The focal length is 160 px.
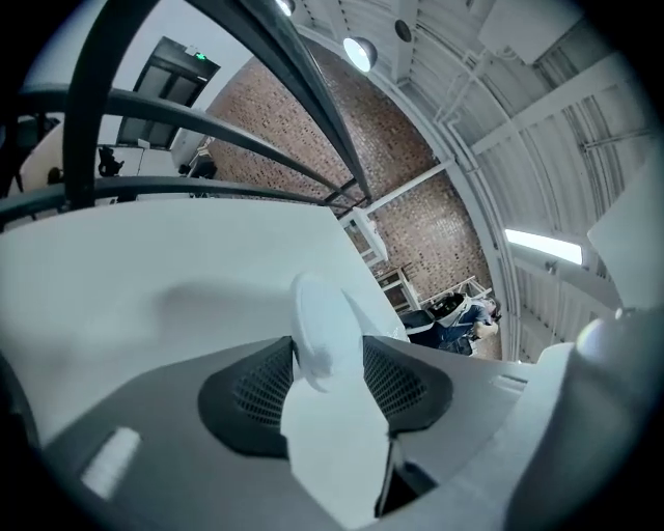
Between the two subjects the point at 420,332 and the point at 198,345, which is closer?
the point at 198,345

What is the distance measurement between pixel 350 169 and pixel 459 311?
1.577 metres

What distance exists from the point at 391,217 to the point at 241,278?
2906mm

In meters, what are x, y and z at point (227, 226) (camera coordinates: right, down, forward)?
(-0.126, -0.043, 0.168)

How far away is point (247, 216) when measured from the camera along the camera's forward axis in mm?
205

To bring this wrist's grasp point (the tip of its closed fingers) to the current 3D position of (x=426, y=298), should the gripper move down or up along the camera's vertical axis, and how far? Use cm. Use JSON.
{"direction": "down", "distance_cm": 69.7}

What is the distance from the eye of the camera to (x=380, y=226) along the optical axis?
2.782 m

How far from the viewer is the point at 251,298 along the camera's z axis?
15.4 centimetres

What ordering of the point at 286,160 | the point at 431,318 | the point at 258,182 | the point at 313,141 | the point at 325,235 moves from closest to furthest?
the point at 325,235
the point at 286,160
the point at 431,318
the point at 313,141
the point at 258,182

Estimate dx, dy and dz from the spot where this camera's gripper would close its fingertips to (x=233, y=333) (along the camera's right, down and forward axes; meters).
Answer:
(-0.095, 0.011, 0.010)

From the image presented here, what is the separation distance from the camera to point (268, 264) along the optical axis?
0.649 feet

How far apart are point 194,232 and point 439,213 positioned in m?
3.191

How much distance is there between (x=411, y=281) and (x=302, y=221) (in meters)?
3.067

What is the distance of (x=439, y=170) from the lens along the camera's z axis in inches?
82.59

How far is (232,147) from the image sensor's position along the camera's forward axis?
297.6cm

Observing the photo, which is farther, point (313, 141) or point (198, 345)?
point (313, 141)

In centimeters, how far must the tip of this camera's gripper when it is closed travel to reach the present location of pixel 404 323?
174.2

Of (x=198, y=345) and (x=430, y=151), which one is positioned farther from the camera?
(x=430, y=151)

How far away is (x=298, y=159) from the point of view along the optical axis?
277.6 centimetres

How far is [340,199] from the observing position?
2802 millimetres

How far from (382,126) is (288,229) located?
3207 mm

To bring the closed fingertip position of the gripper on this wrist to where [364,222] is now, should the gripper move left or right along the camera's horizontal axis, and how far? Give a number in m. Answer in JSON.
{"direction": "right", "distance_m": 0.316}

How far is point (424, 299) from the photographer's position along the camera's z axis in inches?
114.31

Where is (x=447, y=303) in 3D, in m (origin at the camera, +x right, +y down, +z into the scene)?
(1.218, 0.438, 1.397)

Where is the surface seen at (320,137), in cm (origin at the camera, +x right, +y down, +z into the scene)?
(-21.7, -238.6, 254.2)

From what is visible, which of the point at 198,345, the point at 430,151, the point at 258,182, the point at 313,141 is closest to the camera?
the point at 198,345

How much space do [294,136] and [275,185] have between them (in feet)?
3.571
